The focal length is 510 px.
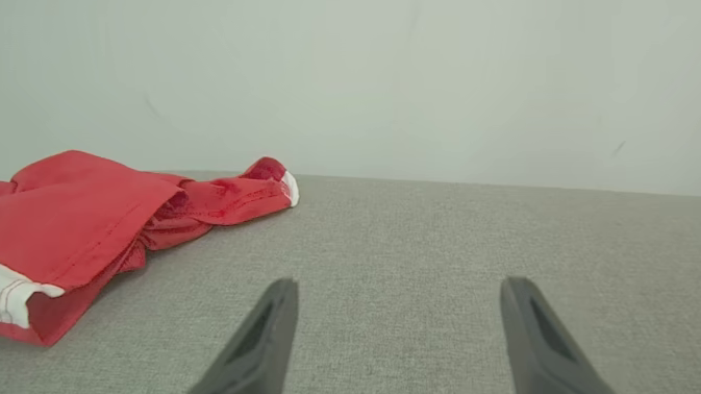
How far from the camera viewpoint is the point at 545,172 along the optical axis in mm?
637

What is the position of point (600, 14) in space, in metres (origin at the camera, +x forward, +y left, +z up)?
(0.573, -0.279, 0.204)

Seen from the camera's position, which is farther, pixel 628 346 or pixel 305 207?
pixel 305 207

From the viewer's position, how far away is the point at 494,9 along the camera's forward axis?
0.584 meters

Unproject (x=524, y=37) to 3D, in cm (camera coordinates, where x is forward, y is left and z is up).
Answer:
(58.9, -19.8, 18.1)

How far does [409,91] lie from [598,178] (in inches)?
10.44

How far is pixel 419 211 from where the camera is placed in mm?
403

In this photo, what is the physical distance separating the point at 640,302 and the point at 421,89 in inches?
15.63

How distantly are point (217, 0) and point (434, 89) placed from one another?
0.264 meters

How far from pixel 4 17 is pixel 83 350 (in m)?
0.543

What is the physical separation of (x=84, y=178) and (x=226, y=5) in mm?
325

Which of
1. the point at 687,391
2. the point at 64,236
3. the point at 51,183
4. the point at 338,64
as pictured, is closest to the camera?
the point at 687,391

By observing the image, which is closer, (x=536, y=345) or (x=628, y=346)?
(x=536, y=345)

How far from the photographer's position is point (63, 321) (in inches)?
10.94

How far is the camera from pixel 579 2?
0.572 metres

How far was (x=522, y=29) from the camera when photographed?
588mm

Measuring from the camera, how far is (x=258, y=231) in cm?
37.4

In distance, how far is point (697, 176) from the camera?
24.32 inches

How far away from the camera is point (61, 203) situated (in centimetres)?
32.8

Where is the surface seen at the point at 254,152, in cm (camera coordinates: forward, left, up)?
(66.8, 12.0, 5.4)

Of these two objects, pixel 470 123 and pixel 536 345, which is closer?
pixel 536 345

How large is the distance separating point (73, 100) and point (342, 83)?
0.335m

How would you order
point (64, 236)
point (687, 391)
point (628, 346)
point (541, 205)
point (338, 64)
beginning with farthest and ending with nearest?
1. point (338, 64)
2. point (541, 205)
3. point (64, 236)
4. point (628, 346)
5. point (687, 391)
